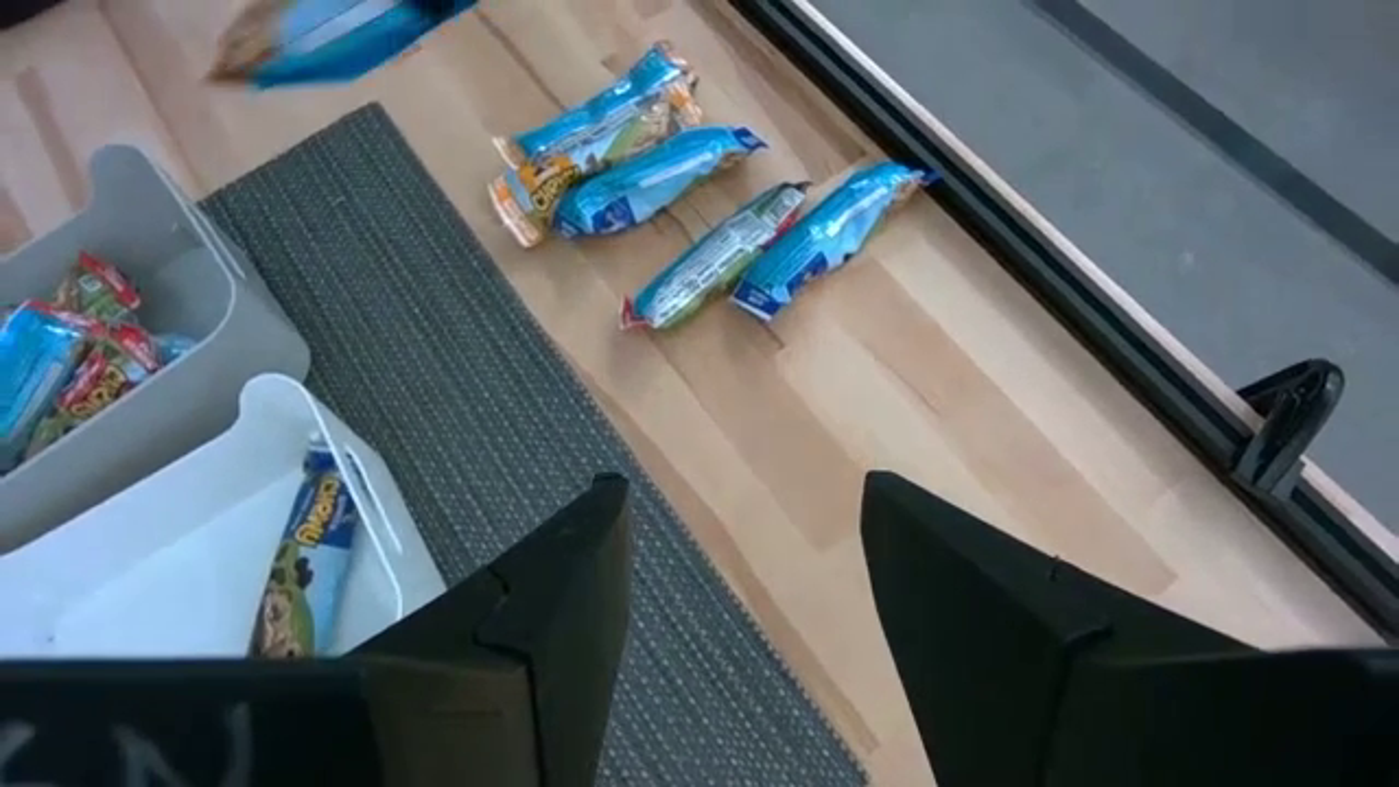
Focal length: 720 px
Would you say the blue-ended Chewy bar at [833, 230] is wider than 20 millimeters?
yep
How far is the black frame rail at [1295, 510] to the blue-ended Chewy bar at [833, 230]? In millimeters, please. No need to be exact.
255
